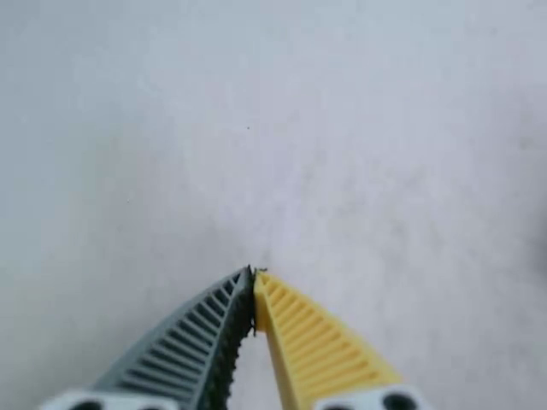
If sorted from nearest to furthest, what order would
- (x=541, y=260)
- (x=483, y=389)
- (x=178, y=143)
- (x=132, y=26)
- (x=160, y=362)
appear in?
(x=160, y=362) → (x=483, y=389) → (x=541, y=260) → (x=178, y=143) → (x=132, y=26)

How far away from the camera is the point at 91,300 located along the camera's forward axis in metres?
0.171

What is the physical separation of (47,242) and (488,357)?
0.202 meters

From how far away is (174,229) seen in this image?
187 millimetres

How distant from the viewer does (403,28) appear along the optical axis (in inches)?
9.92

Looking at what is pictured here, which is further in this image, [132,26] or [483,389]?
[132,26]

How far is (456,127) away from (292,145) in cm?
9.2

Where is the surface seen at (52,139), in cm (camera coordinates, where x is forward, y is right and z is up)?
(21.2, -12.1, 3.7)

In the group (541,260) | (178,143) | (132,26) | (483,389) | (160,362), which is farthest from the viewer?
(132,26)

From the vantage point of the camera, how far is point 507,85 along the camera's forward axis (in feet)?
0.749

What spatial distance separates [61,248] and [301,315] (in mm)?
132

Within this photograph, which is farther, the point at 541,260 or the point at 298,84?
the point at 298,84

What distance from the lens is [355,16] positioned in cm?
25.8

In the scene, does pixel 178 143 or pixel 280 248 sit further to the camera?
pixel 178 143

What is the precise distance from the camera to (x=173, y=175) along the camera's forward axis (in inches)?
7.92

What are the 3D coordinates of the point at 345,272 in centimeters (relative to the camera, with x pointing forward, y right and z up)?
(17.6, 3.3, -2.9)

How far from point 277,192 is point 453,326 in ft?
0.327

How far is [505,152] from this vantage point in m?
0.206

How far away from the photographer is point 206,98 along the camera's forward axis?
226 millimetres

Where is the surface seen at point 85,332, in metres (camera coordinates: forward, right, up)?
(0.165, -0.080, -0.053)

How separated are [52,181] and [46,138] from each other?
0.097ft

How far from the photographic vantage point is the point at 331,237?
0.604 ft

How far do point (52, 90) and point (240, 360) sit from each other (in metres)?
0.189
